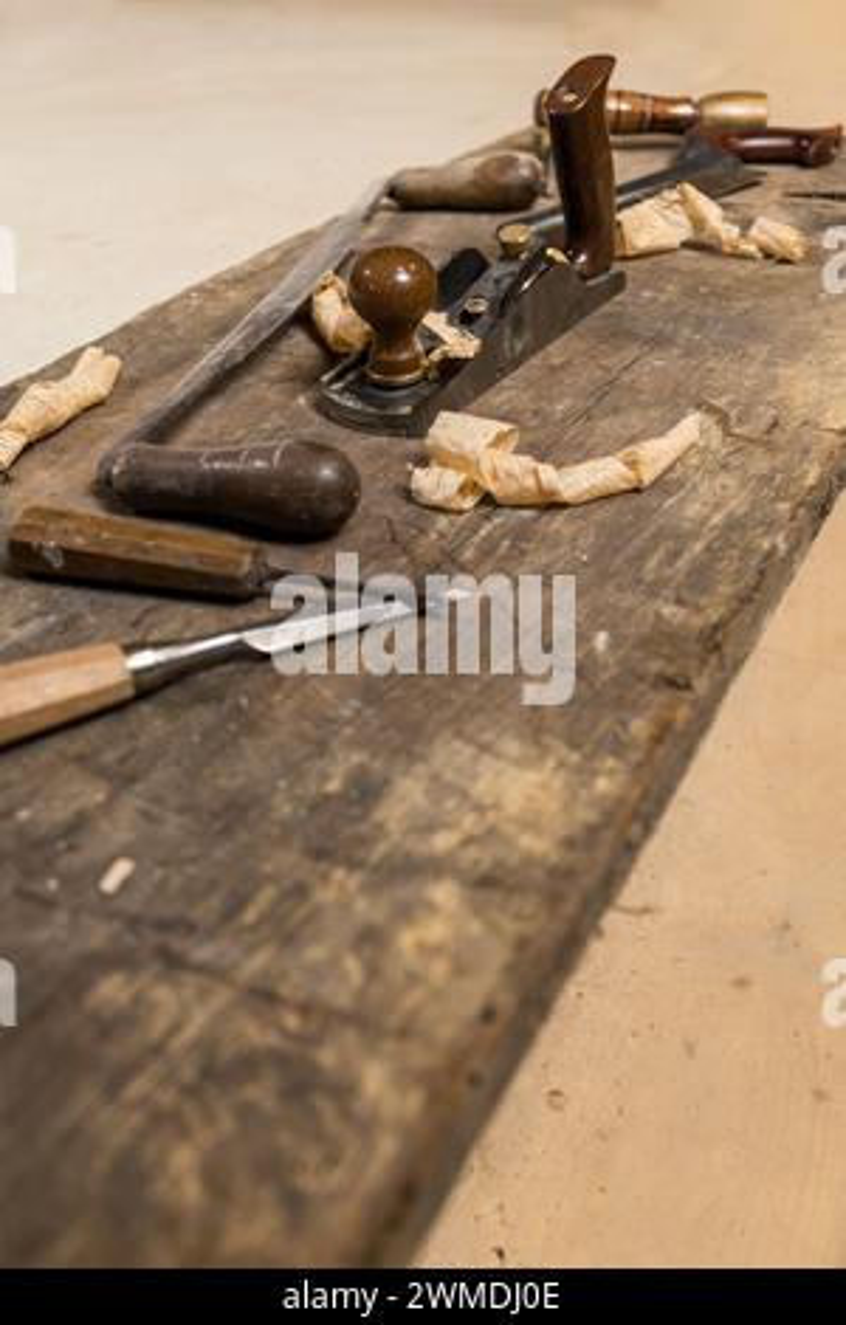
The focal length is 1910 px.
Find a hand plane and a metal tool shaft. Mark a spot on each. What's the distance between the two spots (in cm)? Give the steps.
Hand plane: pixel (486, 286), depth: about 87.6 cm
Metal tool shaft: pixel (252, 325), depth: about 89.9 cm
Difference across the image: about 11.0 cm
Depth difference = 89.9 - 87.6 = 2.3 cm
Straight-line distance = sqrt(difference across the image^2 + depth difference^2) = sqrt(11.0^2 + 2.3^2) = 11.2 cm
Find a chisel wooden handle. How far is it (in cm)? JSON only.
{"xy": [133, 553], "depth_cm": 72.4}
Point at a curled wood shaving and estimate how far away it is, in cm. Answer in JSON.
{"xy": [542, 475], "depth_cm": 76.8}
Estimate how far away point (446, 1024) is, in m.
0.589
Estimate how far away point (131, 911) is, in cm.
62.0
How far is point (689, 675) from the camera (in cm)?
68.9
